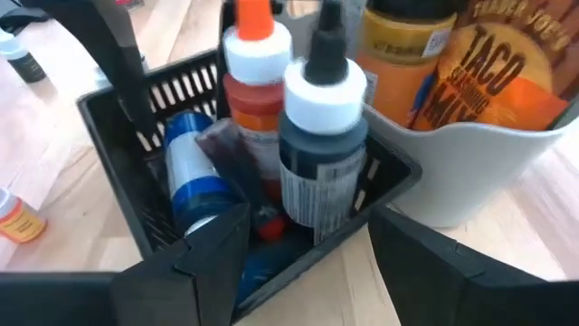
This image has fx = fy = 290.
If a divider were set up midway between the seasoning packet at (507, 82) and the blue food-colour bottle at (322, 122), which compartment would the blue food-colour bottle at (322, 122) end up in, from the camera's view: right or left? Left.
Would the seasoning packet at (507, 82) appear on the right or left if this photo were shown unmirrored? Right.
